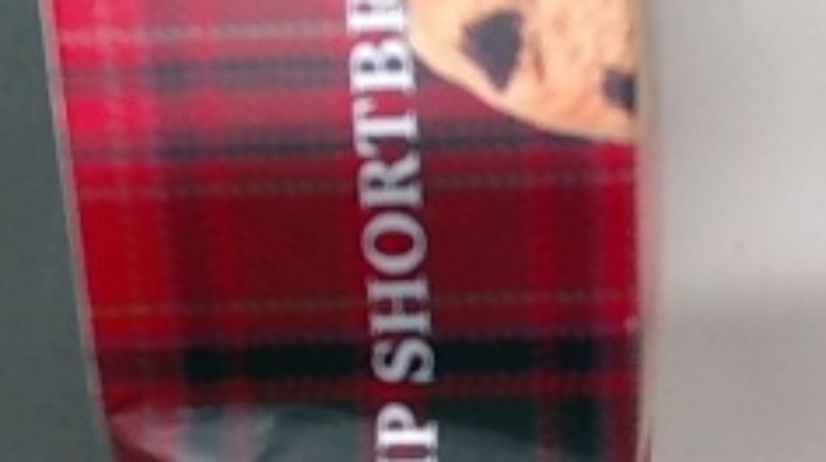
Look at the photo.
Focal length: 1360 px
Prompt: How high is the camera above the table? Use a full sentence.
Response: The lens's height over the table is 21.0 centimetres.

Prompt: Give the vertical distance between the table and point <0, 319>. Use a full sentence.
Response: Relative to the table, the height of point <0, 319> is 0.0 centimetres.

